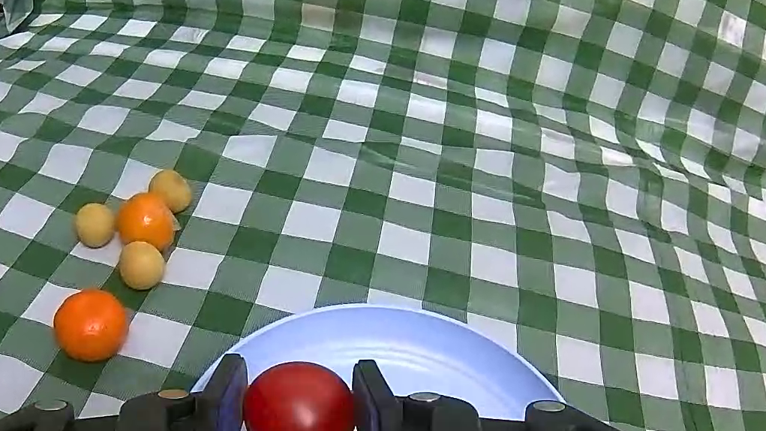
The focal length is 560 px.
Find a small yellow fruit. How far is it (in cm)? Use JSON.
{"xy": [165, 185], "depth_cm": 36.1}
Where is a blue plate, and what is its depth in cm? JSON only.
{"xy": [419, 351], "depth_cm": 29.3}
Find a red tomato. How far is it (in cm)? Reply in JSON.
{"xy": [298, 411], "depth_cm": 12.6}
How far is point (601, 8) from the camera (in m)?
0.468
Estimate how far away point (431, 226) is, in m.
0.381
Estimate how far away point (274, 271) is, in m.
0.340
